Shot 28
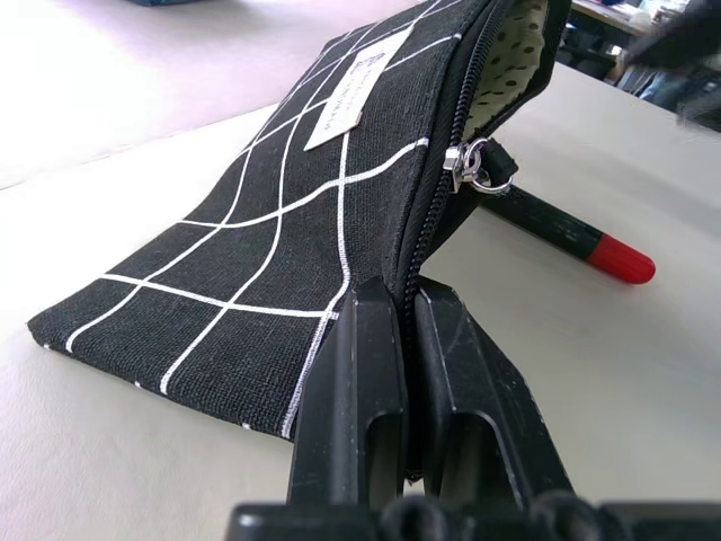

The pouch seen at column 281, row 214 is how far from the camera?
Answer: About 15.2 cm from the camera.
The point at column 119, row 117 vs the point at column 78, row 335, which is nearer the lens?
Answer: That's the point at column 78, row 335.
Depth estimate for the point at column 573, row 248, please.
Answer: The point at column 573, row 248 sits about 24.0 cm away.
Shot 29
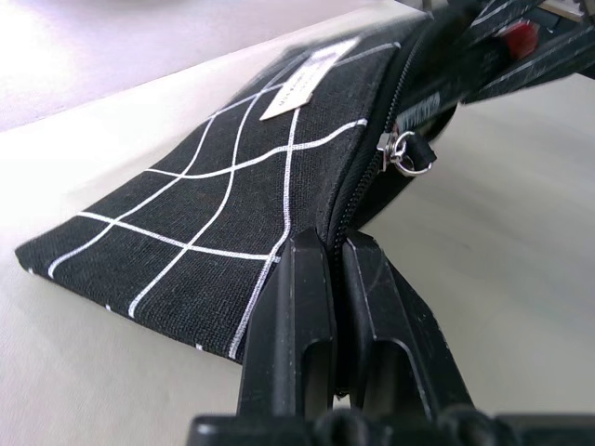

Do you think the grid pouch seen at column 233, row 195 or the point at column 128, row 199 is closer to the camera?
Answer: Pretty sure it's the grid pouch seen at column 233, row 195.
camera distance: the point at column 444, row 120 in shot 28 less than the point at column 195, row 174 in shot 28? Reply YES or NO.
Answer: YES
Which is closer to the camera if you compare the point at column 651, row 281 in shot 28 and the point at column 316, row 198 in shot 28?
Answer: I'd say the point at column 316, row 198 in shot 28.
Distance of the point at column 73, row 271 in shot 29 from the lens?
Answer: That's 13.8 cm.
